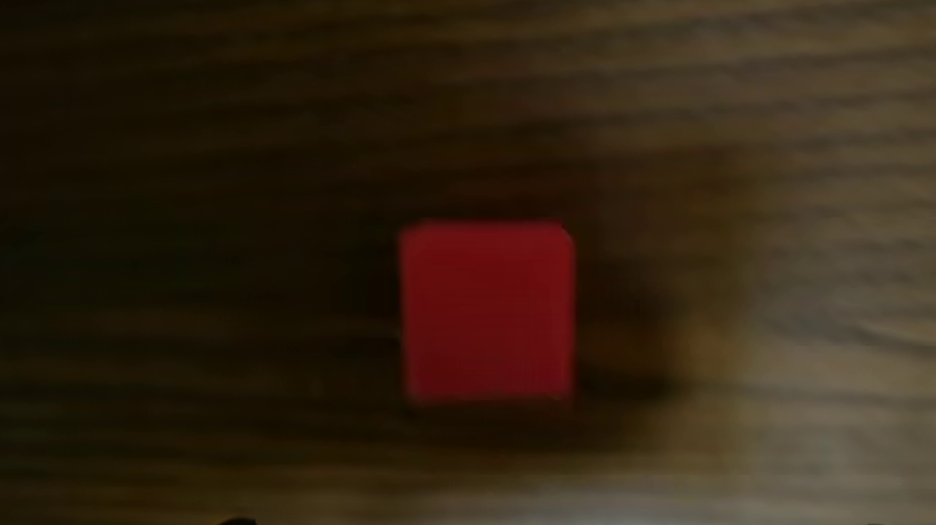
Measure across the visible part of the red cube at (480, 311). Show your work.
Real span ≈ 2.8 cm
Edges: (401, 311), (574, 311)
Span in the image = 574 - 401 = 173 px
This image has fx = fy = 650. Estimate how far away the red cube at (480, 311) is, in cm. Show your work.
Distance from the camera = focal length * real span / span in the image = 650 * 2.8 / 173 = 10.5 cm
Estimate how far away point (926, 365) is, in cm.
14.2
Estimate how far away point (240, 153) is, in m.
0.120
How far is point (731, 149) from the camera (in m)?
0.131
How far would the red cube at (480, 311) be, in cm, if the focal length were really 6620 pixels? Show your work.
Distance from the camera = focal length * real span / span in the image = 6620 * 2.8 / 173 = 107.1 cm
